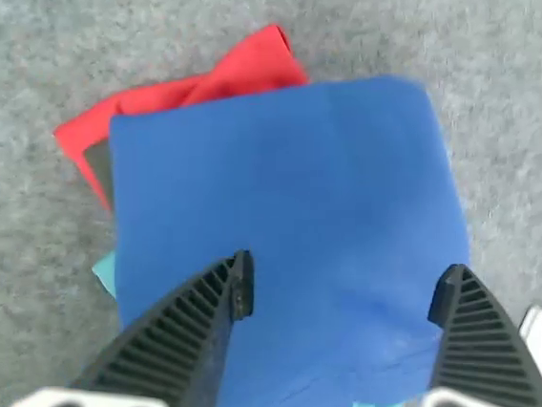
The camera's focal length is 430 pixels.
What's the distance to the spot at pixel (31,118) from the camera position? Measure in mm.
235 millimeters
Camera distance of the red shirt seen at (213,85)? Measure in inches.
9.4 inches
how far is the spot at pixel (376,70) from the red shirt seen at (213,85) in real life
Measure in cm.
11.7 centimeters
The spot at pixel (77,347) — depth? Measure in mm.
246 millimeters
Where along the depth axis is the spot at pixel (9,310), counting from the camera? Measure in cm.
23.6 centimeters
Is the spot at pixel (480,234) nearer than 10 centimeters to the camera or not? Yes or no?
no
